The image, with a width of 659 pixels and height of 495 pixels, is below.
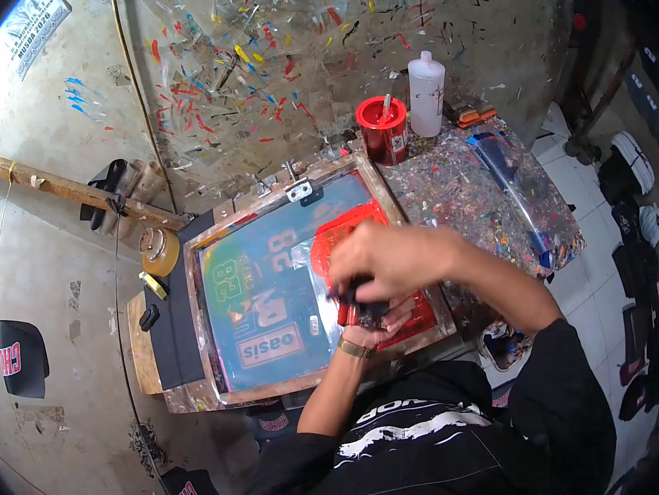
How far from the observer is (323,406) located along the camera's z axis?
0.35 m

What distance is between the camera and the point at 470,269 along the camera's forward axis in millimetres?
228

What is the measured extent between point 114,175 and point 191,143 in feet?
0.74

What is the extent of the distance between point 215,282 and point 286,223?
0.25m

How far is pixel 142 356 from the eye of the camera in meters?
0.65

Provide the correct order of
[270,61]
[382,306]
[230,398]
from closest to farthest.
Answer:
[382,306]
[270,61]
[230,398]

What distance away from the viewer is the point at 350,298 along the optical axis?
0.29 metres

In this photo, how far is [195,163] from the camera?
593 millimetres

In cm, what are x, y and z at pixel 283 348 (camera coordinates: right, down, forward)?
(-9.9, 22.0, 51.9)

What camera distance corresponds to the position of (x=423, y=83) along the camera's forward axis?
44.2 centimetres

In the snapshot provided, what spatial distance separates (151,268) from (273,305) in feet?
1.54

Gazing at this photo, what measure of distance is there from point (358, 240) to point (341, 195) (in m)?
0.39

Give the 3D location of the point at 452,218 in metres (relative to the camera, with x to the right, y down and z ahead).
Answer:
(0.270, -0.064, 0.513)

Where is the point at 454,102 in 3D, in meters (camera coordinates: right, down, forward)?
(0.342, -0.395, 0.551)

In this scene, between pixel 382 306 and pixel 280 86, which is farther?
pixel 280 86

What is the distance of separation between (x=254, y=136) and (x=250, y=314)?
445 millimetres

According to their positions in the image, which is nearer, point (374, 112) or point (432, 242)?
point (432, 242)

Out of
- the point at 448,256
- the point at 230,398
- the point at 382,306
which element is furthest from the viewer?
the point at 230,398

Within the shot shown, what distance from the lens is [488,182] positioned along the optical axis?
0.51m

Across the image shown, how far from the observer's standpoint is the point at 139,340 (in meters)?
0.66

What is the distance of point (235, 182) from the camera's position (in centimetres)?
71.3

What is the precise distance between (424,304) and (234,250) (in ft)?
1.59

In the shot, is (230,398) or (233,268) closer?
(230,398)
